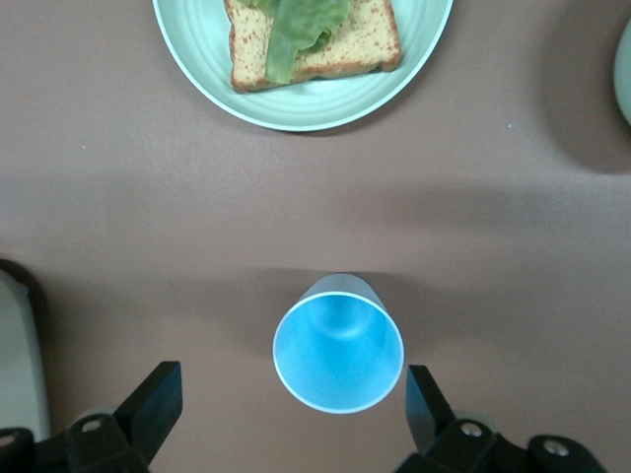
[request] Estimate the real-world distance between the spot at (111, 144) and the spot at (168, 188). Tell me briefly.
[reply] About 2 in apart.
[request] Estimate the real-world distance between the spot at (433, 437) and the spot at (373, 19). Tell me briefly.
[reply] About 9 in apart.
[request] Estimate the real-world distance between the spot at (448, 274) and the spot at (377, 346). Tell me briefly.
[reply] About 3 in apart.
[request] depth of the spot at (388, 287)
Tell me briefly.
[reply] About 12 in from the camera.
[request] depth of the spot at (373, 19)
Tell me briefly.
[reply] Close to 10 in.
